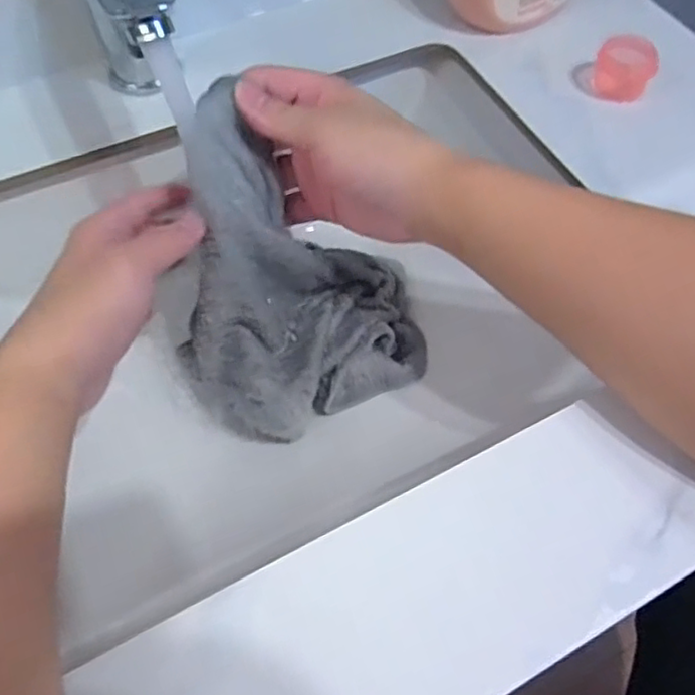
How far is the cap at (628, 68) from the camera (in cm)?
45.7
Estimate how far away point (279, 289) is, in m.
0.328
